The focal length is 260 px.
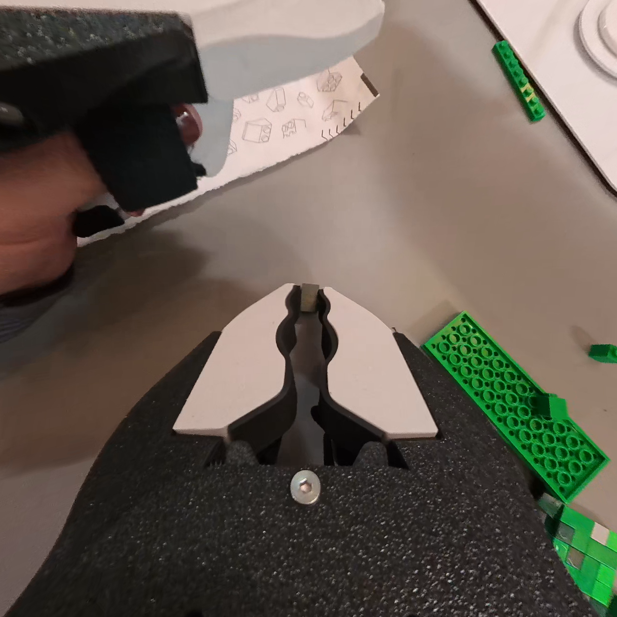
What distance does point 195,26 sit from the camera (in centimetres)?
4.9

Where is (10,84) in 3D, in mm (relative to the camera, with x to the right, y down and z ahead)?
(-48, -36, 42)

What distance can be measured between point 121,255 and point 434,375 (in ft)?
0.568

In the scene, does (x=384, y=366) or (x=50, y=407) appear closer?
(x=384, y=366)

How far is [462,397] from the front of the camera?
71 millimetres

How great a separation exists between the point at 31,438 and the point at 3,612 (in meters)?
0.076

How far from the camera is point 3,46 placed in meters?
0.040

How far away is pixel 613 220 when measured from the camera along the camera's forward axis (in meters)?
0.166

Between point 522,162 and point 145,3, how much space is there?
0.216 m

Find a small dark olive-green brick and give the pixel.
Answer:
(308,297)

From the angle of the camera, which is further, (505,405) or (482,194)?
(482,194)

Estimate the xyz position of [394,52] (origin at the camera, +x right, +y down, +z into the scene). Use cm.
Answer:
(6.1, -18.1, 18.3)

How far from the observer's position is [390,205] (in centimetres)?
16.3

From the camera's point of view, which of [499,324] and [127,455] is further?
[499,324]

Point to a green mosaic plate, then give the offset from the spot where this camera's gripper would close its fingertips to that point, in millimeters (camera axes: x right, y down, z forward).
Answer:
(587, 550), offset (137, 129, -16)

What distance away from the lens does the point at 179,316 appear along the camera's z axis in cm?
14.7

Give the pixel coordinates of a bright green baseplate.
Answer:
[511, 400]

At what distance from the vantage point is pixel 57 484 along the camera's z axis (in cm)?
13.1

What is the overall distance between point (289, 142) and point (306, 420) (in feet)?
0.551

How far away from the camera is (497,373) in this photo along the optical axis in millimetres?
140
